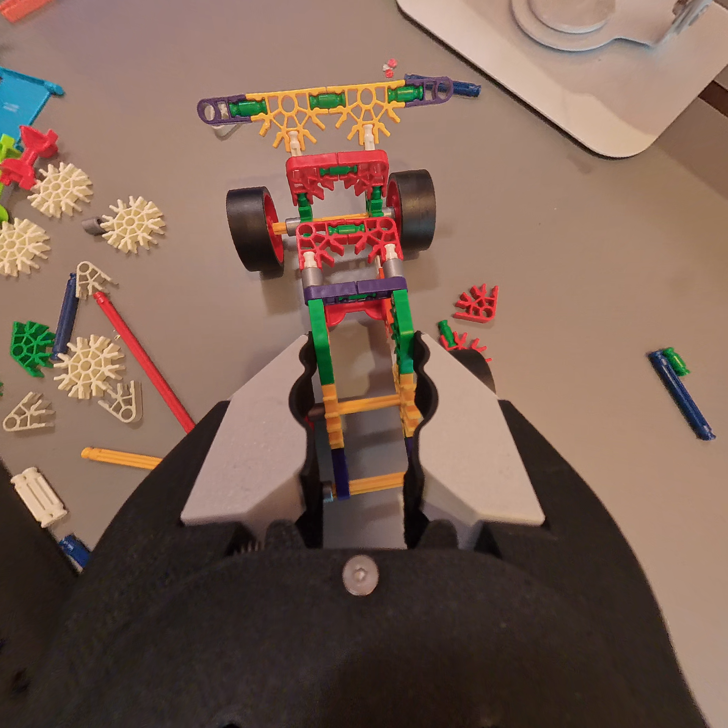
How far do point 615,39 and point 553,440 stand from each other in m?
0.296

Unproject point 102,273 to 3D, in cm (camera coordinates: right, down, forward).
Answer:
(-16.3, -5.7, 19.1)

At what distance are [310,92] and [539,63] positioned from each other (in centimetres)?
19.2

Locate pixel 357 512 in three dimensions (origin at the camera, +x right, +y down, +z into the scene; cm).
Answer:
(-0.4, 8.3, 17.0)

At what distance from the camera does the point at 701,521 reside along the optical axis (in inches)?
6.61

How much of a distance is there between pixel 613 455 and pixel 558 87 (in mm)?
254

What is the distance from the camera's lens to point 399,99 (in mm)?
148

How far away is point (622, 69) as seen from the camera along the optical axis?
0.220m

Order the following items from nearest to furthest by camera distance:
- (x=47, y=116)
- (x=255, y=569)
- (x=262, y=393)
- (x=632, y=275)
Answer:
(x=255, y=569)
(x=262, y=393)
(x=632, y=275)
(x=47, y=116)

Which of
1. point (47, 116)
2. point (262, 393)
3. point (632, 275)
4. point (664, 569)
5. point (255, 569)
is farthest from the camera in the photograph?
point (47, 116)

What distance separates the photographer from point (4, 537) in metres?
0.154

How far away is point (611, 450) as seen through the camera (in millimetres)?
176

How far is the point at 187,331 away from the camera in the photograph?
190mm

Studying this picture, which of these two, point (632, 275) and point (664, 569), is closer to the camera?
point (664, 569)

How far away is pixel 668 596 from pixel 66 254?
406 mm

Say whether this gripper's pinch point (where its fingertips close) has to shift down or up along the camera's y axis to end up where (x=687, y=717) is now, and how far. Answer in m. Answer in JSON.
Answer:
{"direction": "down", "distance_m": 0.061}

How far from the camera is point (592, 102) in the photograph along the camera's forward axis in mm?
215

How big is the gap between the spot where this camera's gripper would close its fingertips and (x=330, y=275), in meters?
0.066

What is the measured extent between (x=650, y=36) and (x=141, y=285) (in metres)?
0.395

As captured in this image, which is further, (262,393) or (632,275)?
(632,275)

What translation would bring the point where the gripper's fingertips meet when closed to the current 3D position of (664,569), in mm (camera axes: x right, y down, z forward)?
(161, 125, 11)

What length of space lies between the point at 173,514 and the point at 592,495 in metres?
0.088

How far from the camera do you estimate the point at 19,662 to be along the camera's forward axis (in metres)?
0.139

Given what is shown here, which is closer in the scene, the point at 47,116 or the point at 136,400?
the point at 136,400

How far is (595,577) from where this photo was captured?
53 millimetres

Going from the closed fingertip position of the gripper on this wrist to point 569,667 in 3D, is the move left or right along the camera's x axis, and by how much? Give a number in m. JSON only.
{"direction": "right", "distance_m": 0.027}

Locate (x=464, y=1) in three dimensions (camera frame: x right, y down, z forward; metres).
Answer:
(0.076, -0.275, 0.232)
